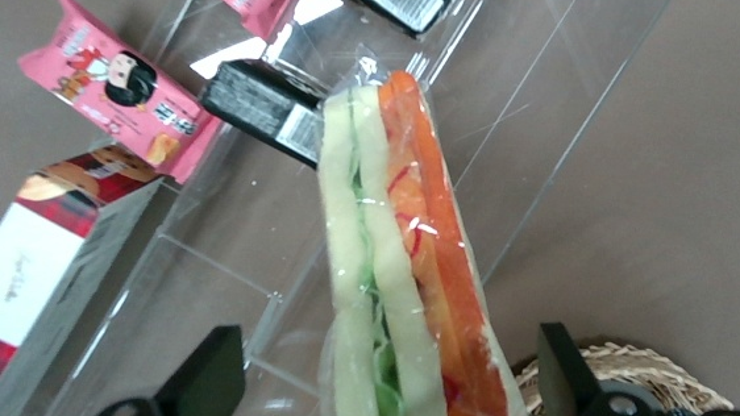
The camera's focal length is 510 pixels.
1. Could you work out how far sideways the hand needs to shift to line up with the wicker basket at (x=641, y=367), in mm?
159 to the right
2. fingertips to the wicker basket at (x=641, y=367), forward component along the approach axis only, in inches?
7.2
